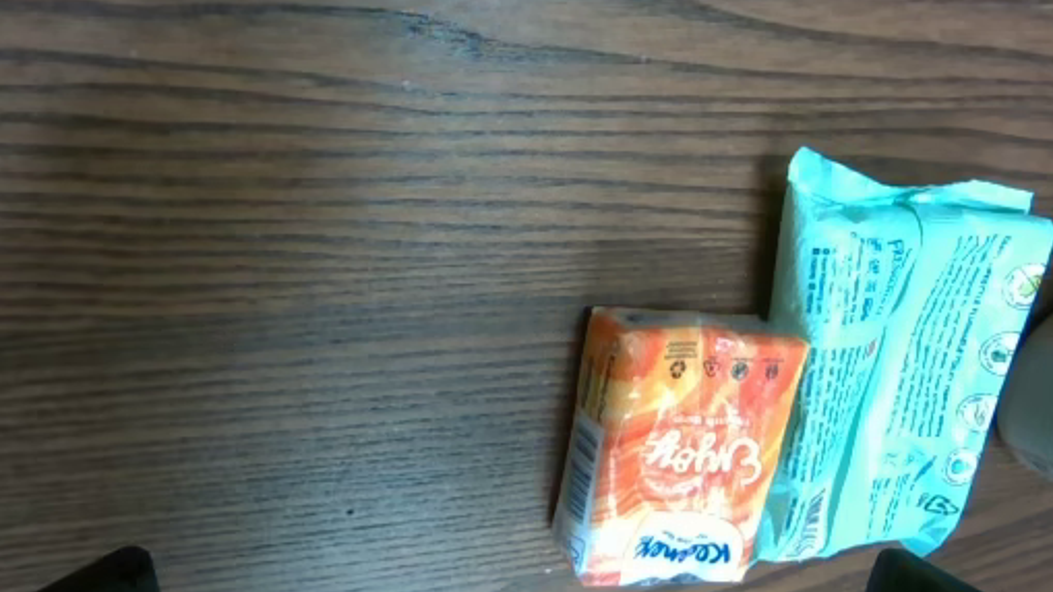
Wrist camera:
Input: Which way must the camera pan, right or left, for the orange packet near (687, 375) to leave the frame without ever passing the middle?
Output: left
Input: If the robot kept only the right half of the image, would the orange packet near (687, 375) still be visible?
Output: yes
